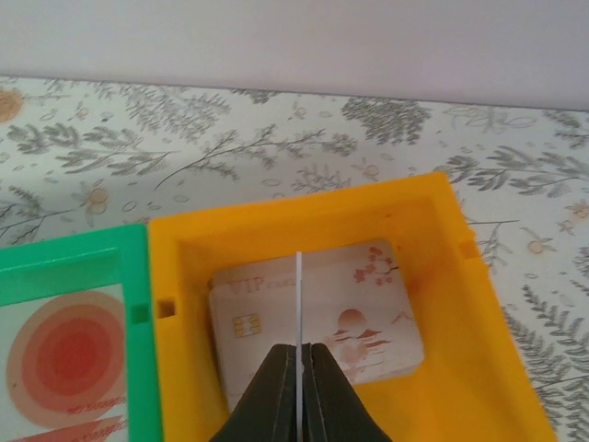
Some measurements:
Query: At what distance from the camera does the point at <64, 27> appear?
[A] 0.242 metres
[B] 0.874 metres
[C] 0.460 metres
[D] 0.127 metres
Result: [A] 0.242 metres
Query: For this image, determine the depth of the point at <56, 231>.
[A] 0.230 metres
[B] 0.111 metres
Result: [A] 0.230 metres
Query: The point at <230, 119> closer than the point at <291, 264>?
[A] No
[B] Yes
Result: [A] No
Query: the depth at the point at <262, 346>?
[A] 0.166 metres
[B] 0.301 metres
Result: [A] 0.166 metres
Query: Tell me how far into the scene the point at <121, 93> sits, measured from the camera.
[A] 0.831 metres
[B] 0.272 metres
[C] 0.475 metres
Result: [B] 0.272 metres
